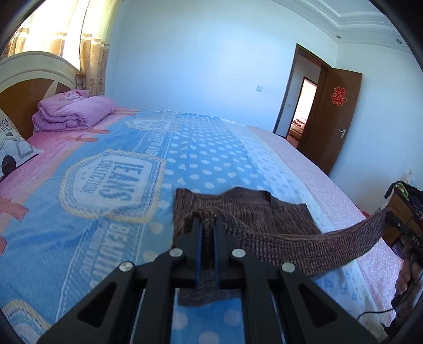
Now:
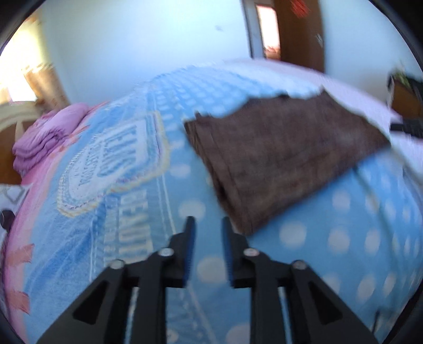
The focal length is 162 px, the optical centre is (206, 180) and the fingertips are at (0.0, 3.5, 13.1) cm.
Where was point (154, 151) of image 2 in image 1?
[146, 200]
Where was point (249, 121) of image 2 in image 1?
[224, 211]
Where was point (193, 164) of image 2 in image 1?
[167, 226]
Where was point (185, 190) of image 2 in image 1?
[153, 243]
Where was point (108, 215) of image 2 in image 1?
[98, 231]
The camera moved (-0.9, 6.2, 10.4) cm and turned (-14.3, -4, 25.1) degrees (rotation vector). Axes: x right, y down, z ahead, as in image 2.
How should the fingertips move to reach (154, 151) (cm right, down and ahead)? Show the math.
Match in image 1: (146, 200)
Lens distortion: too large to triangulate
Estimated depth ≈ 28.8 cm
Right of the camera ≈ -9.8 cm
Down from the camera ≈ -5.4 cm
Offset = (right, down, depth) − fingertips = (-9.8, -5.4, 28.8) − (0.0, 3.5, 13.1) = (-9.8, -8.9, 15.7) cm
Is that point where the fingertips would close? no
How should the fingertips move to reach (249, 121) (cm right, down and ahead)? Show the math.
Match in image 1: (224, 211)
Lens distortion: too large to triangulate
Estimated depth ≈ 28.6 cm
Right of the camera ≈ 8.1 cm
Down from the camera ≈ -11.0 cm
Offset = (right, down, depth) − fingertips = (8.1, -11.0, 28.6) − (0.0, 3.5, 13.1) = (8.1, -14.5, 15.5) cm
Is that point where the fingertips would close? no
